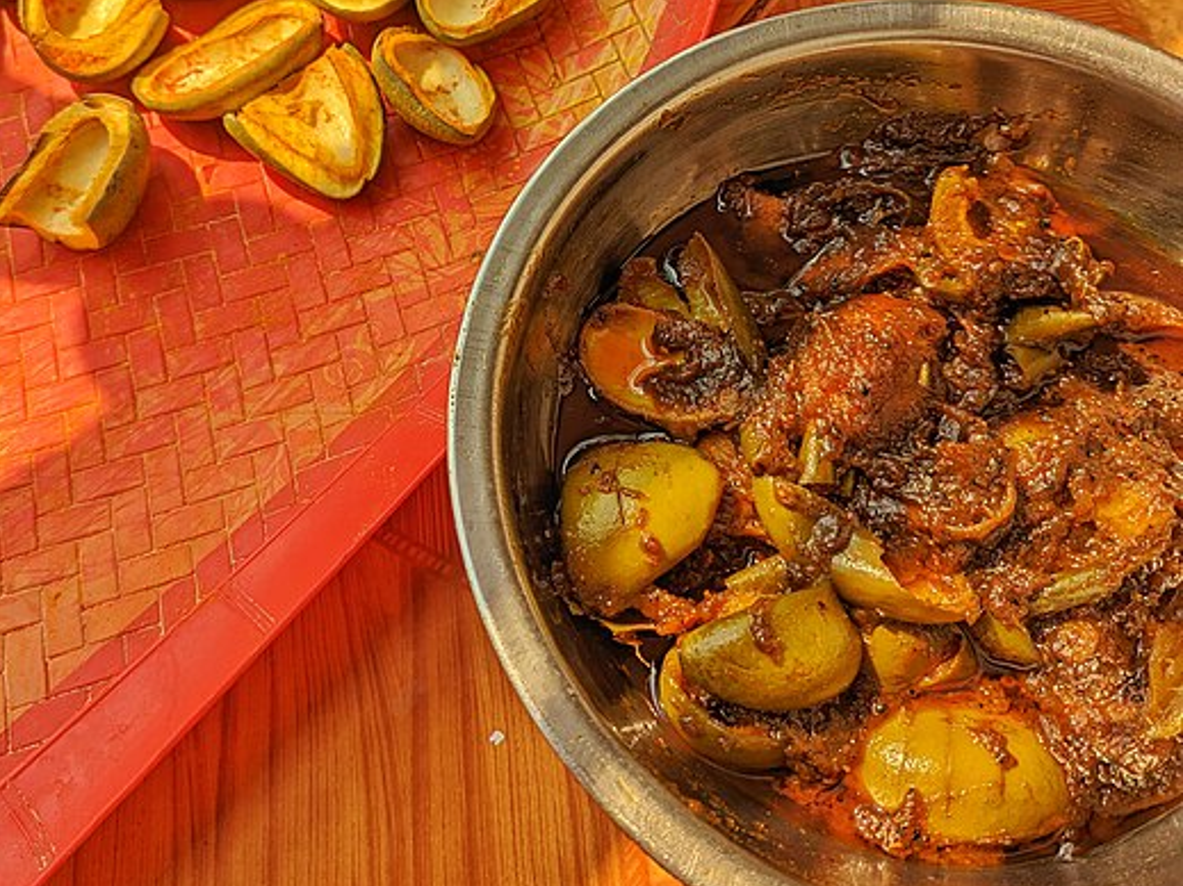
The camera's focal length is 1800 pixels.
The mango skin at [965, 773] less wide than 0.06 m? Answer yes or no.
Answer:
yes
The halved mango piece at [233, 60] less wide than 0.07 m? Answer yes or no.
Answer:
yes
Estimate the physical length of the mango skin at [965, 773] from the picture. (Unit: m) Leave out the unit.
Answer:
0.058
Give the depth of the mango skin at [965, 773] relative to the camera. (Unit: m) Leave out the unit.
Answer:
0.483
How far does the camera sit from the halved mango piece at [233, 60], in m? Leave out the unit.
Answer:
0.668
